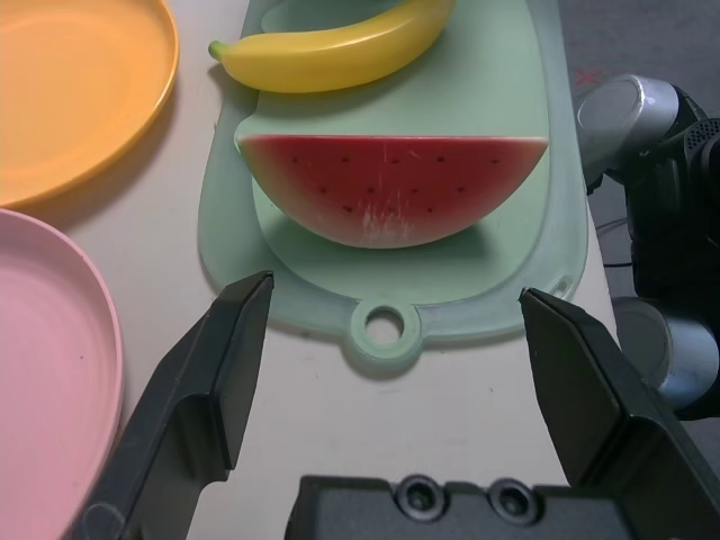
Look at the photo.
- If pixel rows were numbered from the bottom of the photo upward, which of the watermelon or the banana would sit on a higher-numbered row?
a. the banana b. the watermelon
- a
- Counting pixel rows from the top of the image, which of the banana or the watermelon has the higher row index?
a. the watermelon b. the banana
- a
